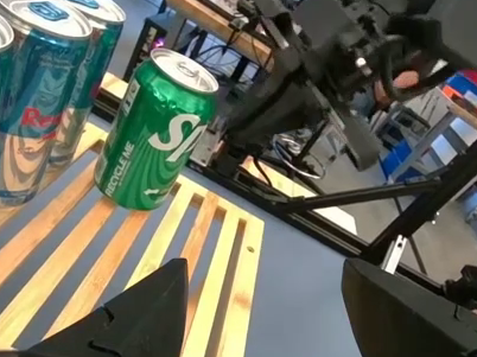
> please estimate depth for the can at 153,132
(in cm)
Looks like 26.8 centimeters.
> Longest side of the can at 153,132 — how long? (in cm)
It comes to about 12.5 centimeters.
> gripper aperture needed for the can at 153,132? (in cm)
Maybe 5.8 centimeters.
